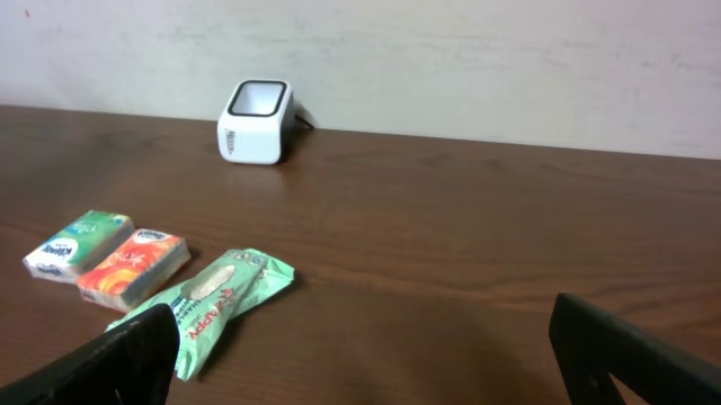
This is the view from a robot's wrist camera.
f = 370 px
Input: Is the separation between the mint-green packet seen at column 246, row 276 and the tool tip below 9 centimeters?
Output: no
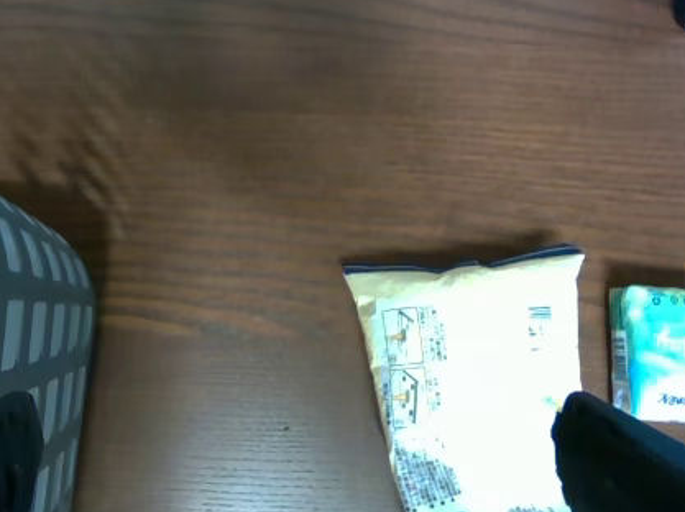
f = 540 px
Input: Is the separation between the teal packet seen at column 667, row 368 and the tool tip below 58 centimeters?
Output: yes
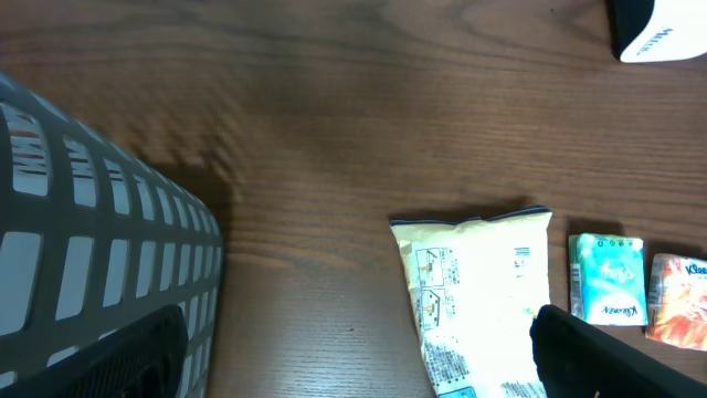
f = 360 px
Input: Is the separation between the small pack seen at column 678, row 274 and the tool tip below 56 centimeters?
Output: yes
